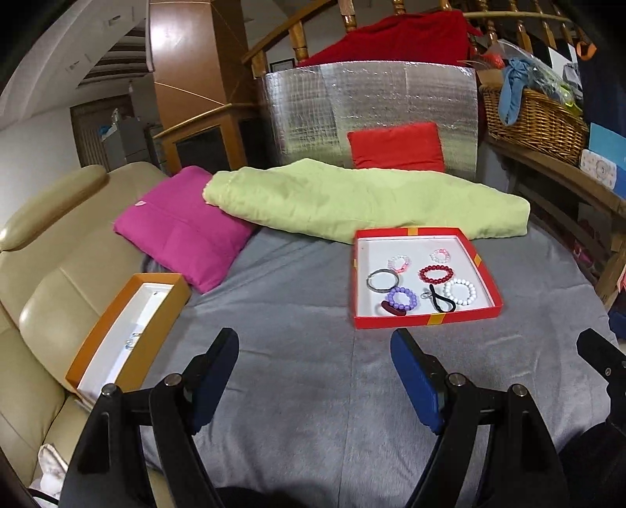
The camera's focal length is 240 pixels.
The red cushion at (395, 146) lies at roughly 87.8 cm from the camera.
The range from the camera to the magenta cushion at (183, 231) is 53.4 cm.
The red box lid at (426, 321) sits 34.6 cm from the camera.
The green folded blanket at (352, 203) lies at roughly 55.7 cm from the camera.
